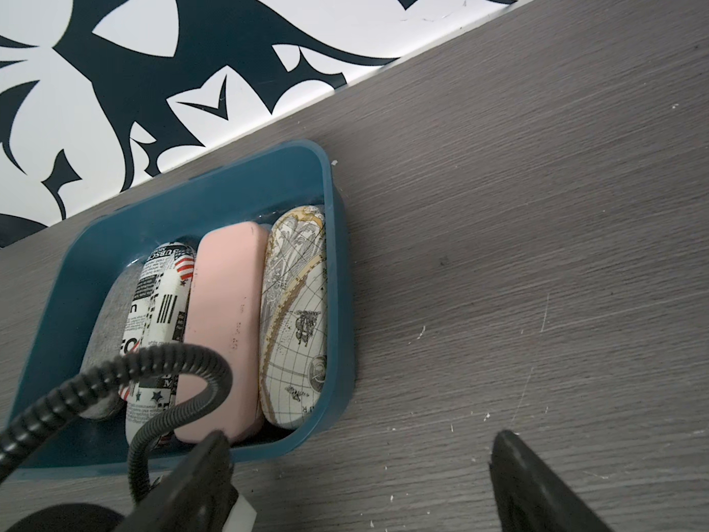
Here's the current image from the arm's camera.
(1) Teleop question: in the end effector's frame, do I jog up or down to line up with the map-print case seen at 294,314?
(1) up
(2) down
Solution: (2) down
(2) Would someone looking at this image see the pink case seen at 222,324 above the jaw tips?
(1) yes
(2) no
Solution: (1) yes
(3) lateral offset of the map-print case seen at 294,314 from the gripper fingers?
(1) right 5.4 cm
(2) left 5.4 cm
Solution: (2) left 5.4 cm
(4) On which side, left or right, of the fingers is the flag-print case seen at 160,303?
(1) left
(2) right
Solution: (1) left
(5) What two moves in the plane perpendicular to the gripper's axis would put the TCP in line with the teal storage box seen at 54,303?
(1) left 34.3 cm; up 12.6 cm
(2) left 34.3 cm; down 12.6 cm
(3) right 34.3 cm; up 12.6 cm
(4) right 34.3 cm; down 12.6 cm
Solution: (2) left 34.3 cm; down 12.6 cm
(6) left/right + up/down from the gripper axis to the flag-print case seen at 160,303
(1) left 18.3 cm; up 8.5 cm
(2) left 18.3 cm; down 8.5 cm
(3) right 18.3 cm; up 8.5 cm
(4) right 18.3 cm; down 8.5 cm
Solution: (2) left 18.3 cm; down 8.5 cm
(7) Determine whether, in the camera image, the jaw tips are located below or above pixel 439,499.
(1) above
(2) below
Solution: (1) above
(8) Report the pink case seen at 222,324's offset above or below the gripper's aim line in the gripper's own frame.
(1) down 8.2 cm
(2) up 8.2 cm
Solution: (1) down 8.2 cm
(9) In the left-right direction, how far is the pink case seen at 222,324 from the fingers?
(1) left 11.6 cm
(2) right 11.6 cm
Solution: (1) left 11.6 cm
